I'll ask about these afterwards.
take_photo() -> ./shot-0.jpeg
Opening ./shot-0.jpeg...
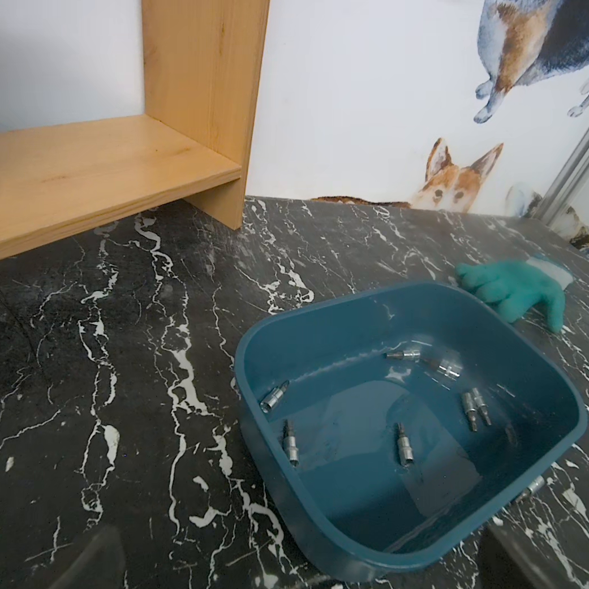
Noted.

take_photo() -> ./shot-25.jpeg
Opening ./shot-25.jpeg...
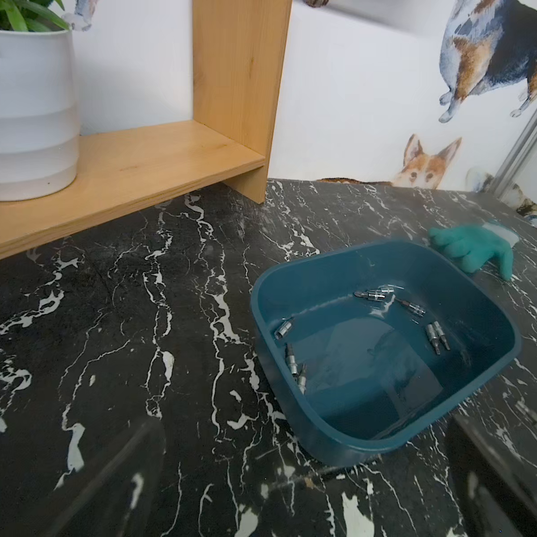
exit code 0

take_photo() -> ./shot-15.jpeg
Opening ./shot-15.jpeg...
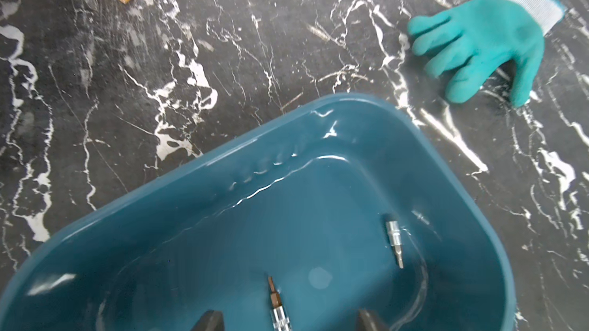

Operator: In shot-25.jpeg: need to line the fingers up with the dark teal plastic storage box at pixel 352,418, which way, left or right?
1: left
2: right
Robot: 2
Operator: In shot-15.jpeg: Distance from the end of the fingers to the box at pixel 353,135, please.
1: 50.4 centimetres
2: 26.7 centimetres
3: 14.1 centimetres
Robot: 3
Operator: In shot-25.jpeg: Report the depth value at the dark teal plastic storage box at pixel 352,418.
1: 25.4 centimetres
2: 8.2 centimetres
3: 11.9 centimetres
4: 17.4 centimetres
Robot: 1
